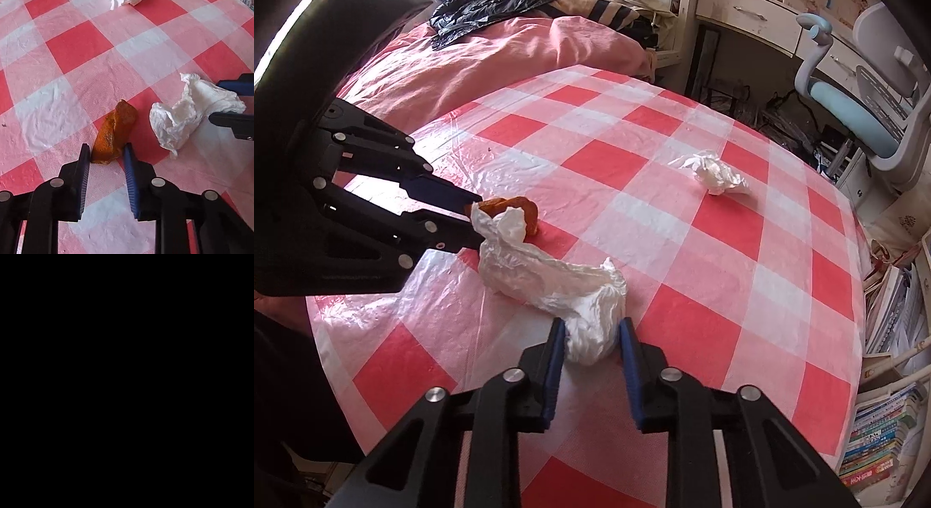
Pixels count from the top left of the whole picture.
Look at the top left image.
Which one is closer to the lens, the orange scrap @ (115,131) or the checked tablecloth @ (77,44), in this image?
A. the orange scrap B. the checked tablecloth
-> A
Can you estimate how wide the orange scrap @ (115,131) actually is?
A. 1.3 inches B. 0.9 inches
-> B
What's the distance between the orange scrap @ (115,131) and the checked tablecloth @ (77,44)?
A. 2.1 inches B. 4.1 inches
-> B
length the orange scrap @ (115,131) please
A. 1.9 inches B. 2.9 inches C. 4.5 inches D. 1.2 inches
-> A
